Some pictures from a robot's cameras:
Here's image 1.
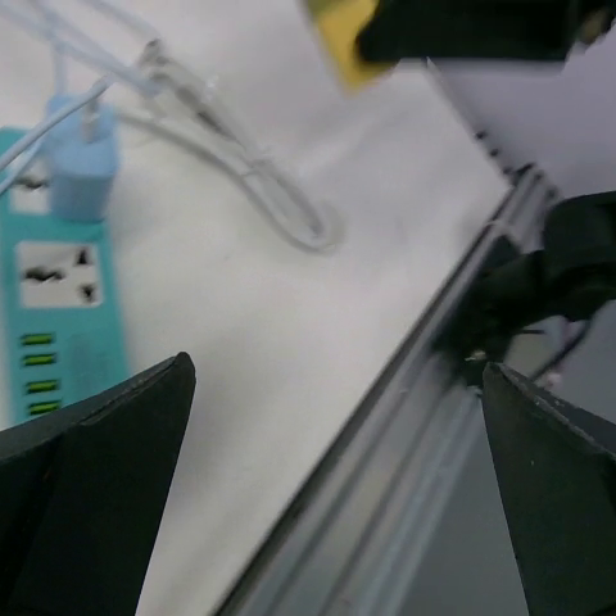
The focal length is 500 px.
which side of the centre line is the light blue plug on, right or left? left
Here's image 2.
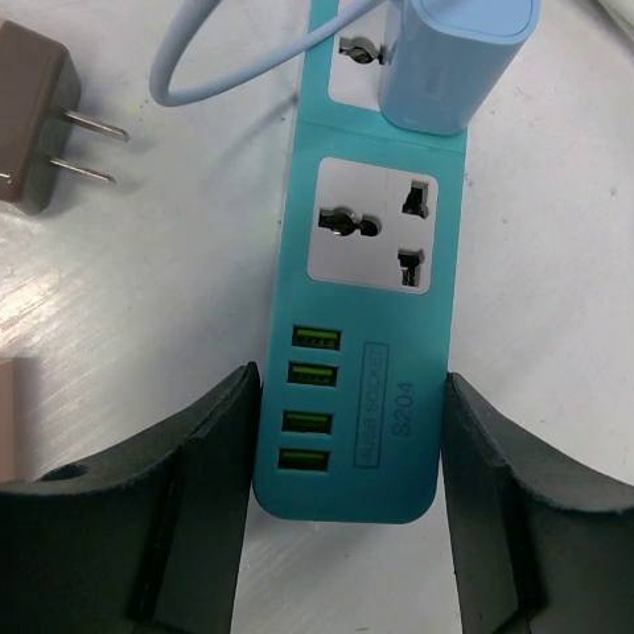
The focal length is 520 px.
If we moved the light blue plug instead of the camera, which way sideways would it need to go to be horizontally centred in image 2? left
